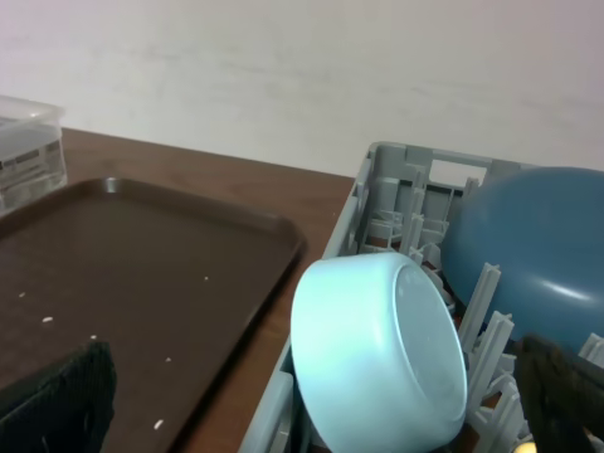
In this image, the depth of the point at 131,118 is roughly 677 millimetres.
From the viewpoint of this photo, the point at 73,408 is 82 millimetres away.
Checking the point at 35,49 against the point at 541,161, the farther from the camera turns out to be the point at 35,49.
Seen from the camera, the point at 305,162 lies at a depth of 633 millimetres.
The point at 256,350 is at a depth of 314 millimetres.
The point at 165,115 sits 658 millimetres from the camera.
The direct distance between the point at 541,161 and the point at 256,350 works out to 462 millimetres.
